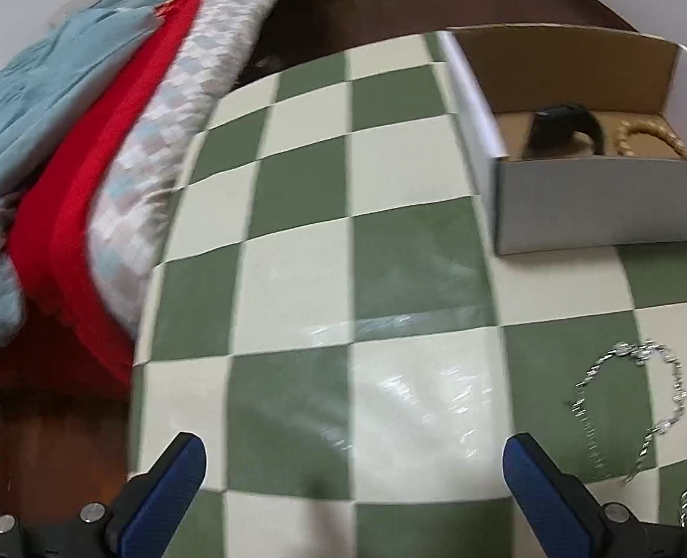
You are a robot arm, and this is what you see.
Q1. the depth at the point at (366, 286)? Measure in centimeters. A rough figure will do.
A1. 20

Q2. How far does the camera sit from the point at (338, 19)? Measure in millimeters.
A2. 1384

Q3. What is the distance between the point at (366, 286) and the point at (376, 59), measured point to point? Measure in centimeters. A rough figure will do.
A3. 24

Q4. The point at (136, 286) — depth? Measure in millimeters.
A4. 308

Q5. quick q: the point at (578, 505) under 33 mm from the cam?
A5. No.

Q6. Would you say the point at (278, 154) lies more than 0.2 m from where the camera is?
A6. Yes.

